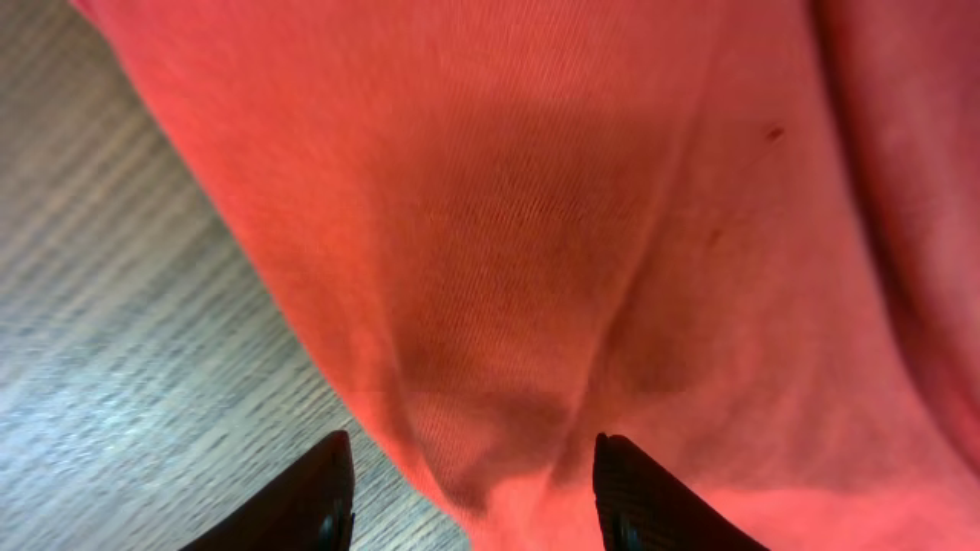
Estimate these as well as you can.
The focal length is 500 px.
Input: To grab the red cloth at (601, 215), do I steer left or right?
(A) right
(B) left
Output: A
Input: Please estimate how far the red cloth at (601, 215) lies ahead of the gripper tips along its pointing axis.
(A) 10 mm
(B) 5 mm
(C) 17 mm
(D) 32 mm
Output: D
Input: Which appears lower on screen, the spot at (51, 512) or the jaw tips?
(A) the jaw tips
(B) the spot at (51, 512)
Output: B
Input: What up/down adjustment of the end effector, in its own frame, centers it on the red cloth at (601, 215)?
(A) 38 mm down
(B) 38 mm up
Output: B
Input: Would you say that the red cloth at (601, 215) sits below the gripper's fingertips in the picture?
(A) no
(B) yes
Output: A
